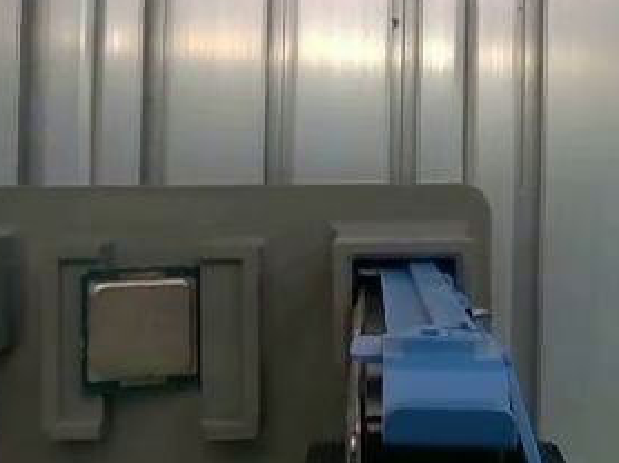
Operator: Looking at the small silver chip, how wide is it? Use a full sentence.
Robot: The true width of the small silver chip is 0.031 metres.
